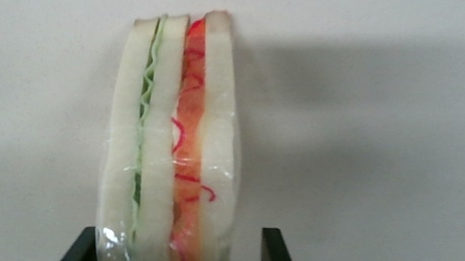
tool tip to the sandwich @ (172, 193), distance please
3.8 cm.

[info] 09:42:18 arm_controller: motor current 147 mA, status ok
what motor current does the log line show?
147 mA

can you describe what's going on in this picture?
a sandwich in clear wrap is on a plain pale surface, with white bread and green and orange-red layers of filling. two dark gripper tips poke in at the bottom edge, and there's a soft shadow on the right.

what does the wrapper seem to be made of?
clear plastic film

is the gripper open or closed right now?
it looks open, with a gap between the two dark tips.

